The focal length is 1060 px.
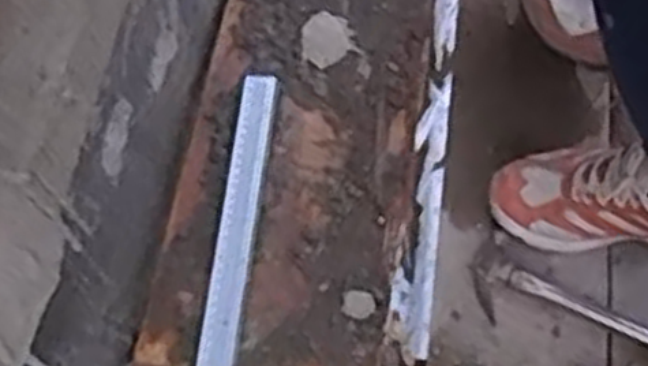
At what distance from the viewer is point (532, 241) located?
45.63 inches

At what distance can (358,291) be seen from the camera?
1.153m

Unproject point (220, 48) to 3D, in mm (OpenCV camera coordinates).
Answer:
(-123, -162, 1290)

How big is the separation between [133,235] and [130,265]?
0.032 meters

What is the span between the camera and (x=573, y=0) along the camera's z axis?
41.32 inches

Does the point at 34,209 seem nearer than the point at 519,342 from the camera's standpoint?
Yes

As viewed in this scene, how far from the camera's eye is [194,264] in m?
1.181

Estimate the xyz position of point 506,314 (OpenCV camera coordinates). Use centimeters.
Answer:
(19.7, 14.3, 114.2)

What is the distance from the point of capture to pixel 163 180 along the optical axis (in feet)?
4.005

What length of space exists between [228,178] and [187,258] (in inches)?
3.80

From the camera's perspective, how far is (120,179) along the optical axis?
3.612 ft

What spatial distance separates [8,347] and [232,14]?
2.003 feet

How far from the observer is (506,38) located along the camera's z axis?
1.289 metres

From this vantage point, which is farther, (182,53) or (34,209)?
(182,53)

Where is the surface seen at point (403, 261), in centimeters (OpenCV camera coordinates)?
(8.8, 8.6, 117.7)

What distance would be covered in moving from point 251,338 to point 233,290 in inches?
2.11

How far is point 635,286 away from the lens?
113.9cm

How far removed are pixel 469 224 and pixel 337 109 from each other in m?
0.211

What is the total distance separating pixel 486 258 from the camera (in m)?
1.159

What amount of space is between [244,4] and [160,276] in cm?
35.1
